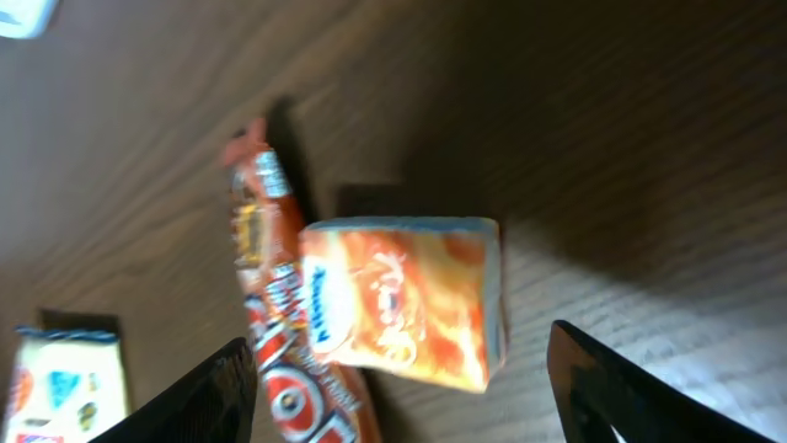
[request] How far in front of the end effector tip, along its axis, is the small orange carton at (406, 295)?
[reply] 3.9cm
[request] The small orange carton at (406, 295), left or right of the fingertips, and how much?
[reply] 0.5cm to the right
